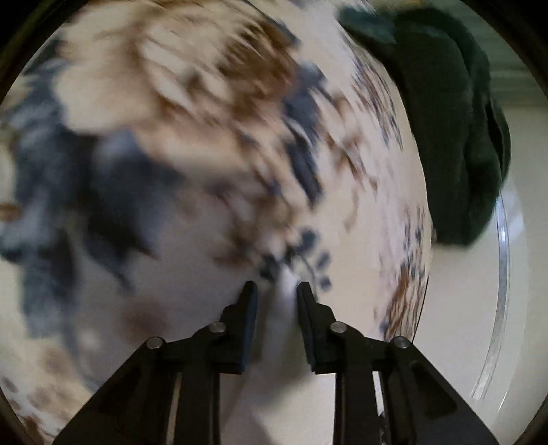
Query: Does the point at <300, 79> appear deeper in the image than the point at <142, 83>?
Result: yes
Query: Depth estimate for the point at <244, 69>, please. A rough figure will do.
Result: Somewhere near 11 cm.
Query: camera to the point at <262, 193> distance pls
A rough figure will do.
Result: Estimated at 12 cm.
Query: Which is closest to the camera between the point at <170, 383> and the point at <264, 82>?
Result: The nearer one is the point at <170, 383>.
